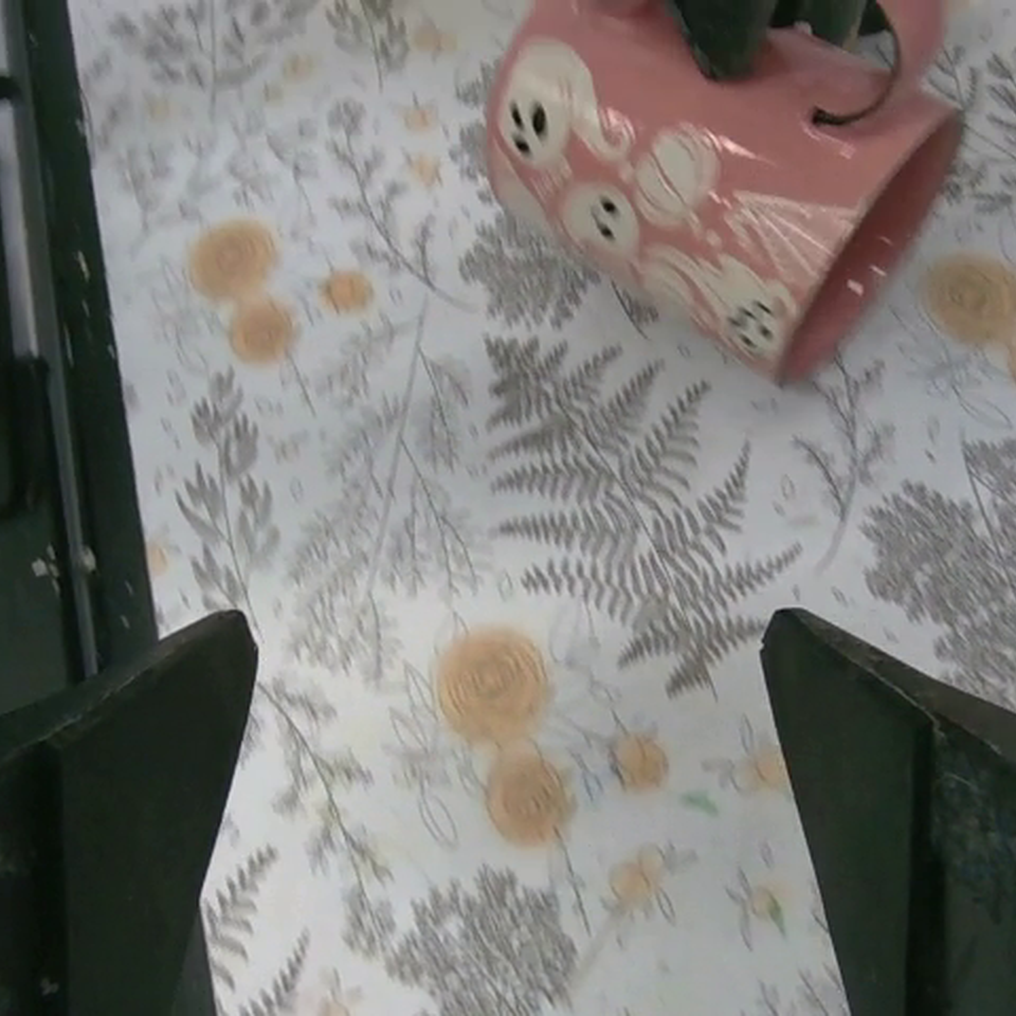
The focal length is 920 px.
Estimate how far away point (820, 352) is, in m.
0.285
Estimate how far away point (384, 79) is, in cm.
42.0
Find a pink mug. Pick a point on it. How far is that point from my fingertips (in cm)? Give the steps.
Where the fingertips would meet: pixel (507, 631), depth ~ 14.9 cm
Pink mug: pixel (744, 191), depth ~ 23.0 cm
Forward = object depth - fingertip depth = 23.0 - 14.9 = 8.1 cm
Right of the fingertips ~ 5.9 cm
Down from the fingertips ~ -10.1 cm
Distance = sqrt(forward**2 + right**2 + down**2) = sqrt(8.1**2 + 5.9**2 + (-10.1)**2) = 14.2 cm
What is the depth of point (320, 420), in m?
0.362
